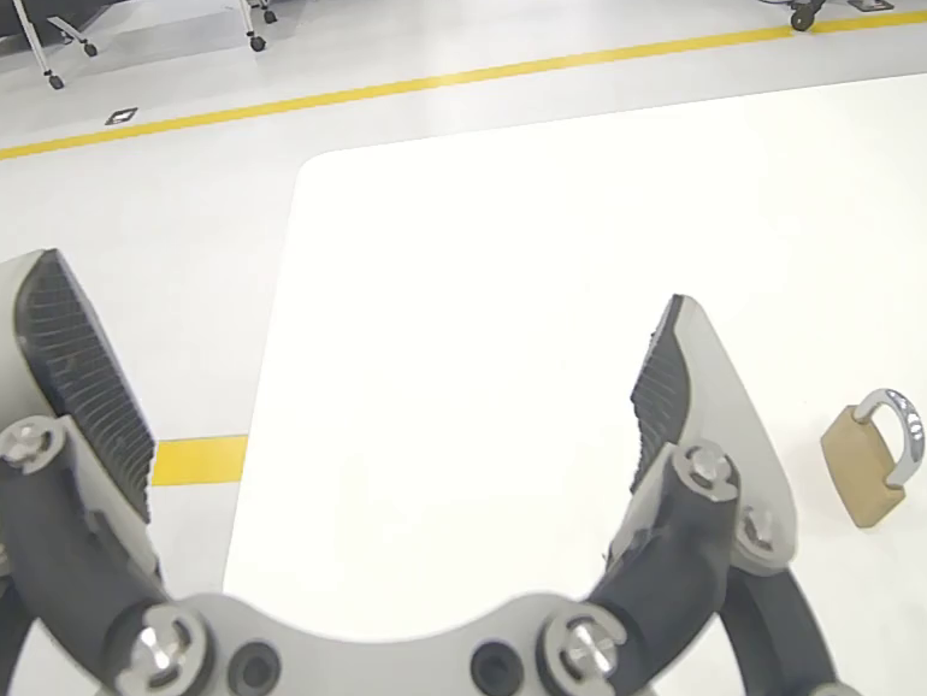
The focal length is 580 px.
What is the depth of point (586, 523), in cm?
27.3
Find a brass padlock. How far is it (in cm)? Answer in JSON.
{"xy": [869, 478], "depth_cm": 24.1}
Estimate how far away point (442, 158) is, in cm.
49.1
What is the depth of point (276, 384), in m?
0.360
